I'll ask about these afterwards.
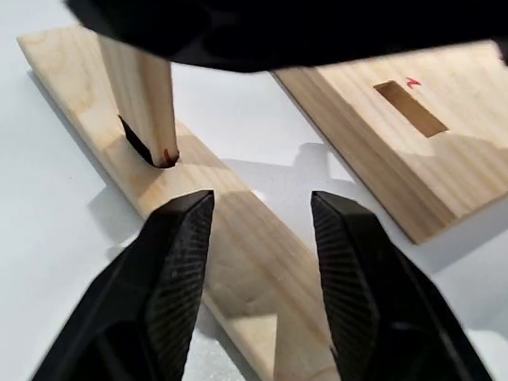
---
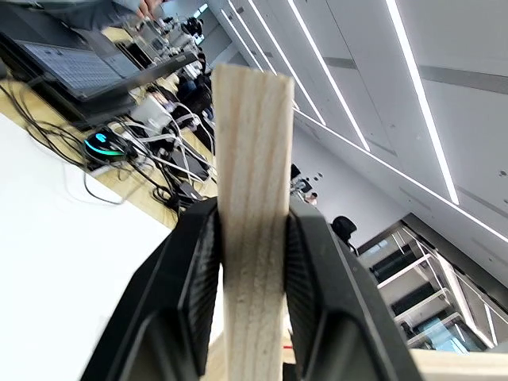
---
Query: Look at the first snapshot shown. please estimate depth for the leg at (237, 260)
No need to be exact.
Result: The leg at (237, 260) sits 11 centimeters from the camera.
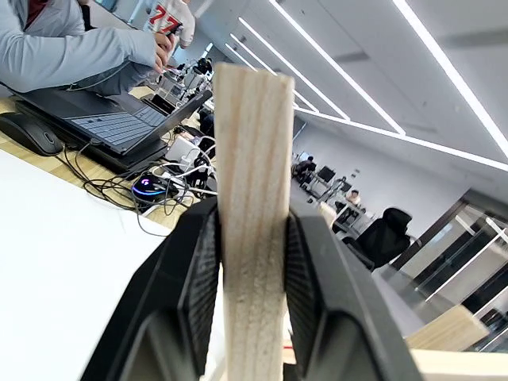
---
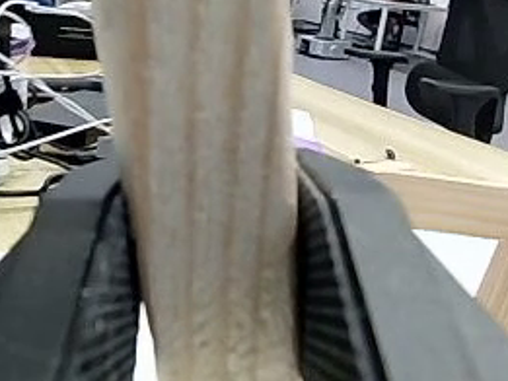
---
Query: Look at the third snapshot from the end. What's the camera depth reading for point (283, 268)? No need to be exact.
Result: Looking through the camera, point (283, 268) is about 8 centimeters away.
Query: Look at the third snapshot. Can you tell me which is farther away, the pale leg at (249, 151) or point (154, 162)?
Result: Of the pale leg at (249, 151) and point (154, 162), the one with the larger depth is point (154, 162).
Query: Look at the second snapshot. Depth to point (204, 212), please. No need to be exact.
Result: The camera sees point (204, 212) at a depth of 8 centimeters.
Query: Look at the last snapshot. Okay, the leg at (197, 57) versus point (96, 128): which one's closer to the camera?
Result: Of point (96, 128) and the leg at (197, 57), the one nearer the lens is the leg at (197, 57).
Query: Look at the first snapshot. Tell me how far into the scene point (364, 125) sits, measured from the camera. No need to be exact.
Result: Point (364, 125) sits 15 centimeters from the camera.
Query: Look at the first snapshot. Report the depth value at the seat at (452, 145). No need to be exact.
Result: The range from the camera to the seat at (452, 145) is 14 centimeters.
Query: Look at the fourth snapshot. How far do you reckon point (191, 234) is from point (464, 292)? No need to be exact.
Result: Point (191, 234) and point (464, 292) are 3 centimeters apart.
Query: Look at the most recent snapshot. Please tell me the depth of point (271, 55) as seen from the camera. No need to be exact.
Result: From the look of it, point (271, 55) is 7 centimeters from the camera.
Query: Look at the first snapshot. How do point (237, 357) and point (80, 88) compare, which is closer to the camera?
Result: Between point (237, 357) and point (80, 88), the one closer to the camera is point (237, 357).
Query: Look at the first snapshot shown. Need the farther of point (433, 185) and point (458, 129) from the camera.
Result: Comparing point (433, 185) with point (458, 129), the object at greater depth is point (458, 129).
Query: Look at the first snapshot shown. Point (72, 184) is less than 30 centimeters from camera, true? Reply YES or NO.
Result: YES
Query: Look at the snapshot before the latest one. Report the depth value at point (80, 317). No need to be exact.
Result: The z-distance from the camera to point (80, 317) is 25 centimeters.
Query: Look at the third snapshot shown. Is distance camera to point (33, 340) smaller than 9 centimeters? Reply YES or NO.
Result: NO
